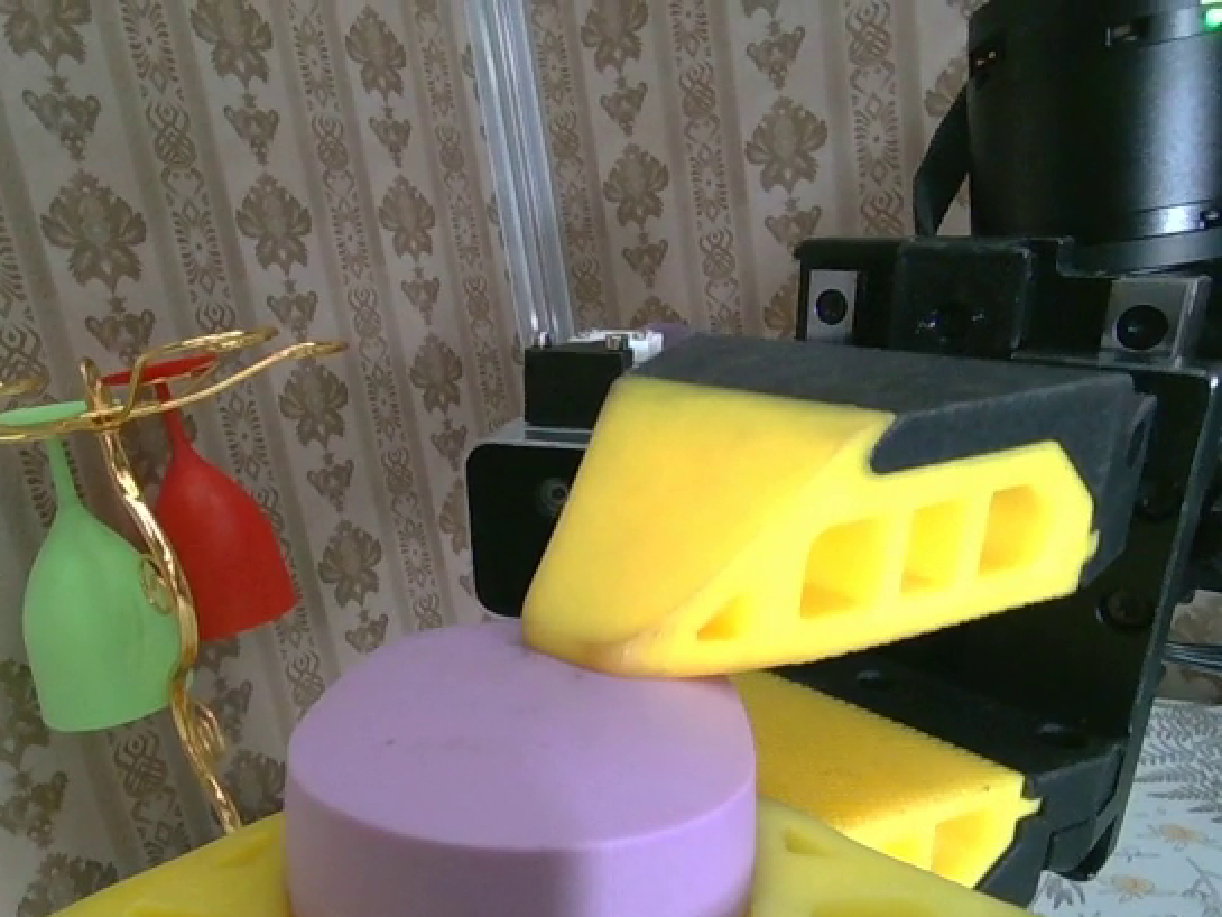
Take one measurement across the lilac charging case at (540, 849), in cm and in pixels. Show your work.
True size ≈ 3.6 cm
Edges: (285, 849), (752, 849)
Size in pixels = 752 − 285 = 467 px
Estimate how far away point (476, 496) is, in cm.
19.6
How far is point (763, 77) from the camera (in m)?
0.70
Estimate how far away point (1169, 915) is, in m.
0.41
